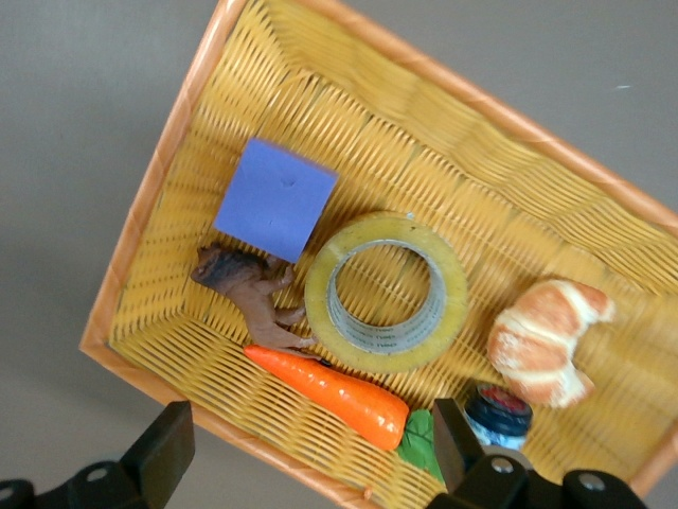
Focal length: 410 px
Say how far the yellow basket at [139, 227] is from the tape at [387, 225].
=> 6.3 in.
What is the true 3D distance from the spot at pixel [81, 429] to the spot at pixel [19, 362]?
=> 3.2 in.
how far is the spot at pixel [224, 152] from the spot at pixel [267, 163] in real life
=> 1.9 in.
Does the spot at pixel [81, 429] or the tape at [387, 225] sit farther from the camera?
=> The spot at pixel [81, 429].
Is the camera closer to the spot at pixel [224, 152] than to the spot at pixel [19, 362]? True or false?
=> True.
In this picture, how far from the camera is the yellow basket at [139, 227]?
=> 10.4 in.
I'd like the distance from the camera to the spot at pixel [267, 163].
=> 9.8 in.
